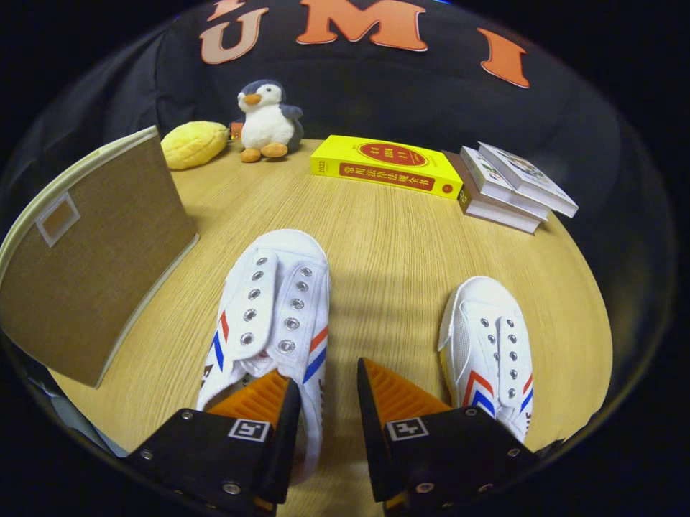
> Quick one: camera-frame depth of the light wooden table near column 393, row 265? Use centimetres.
25.2cm
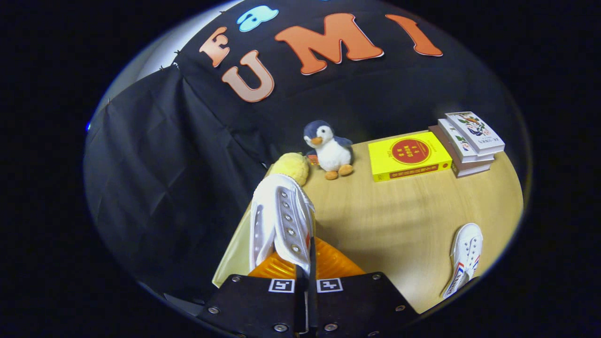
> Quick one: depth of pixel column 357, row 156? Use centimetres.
57.3cm
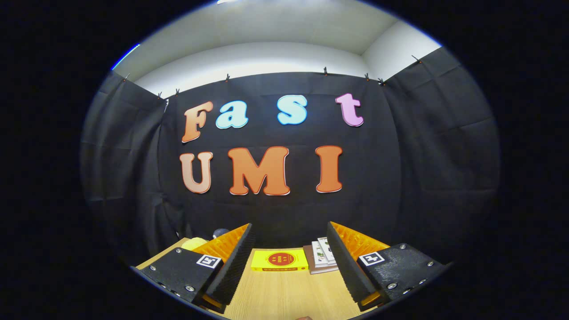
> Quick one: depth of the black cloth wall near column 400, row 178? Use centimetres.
73.5cm
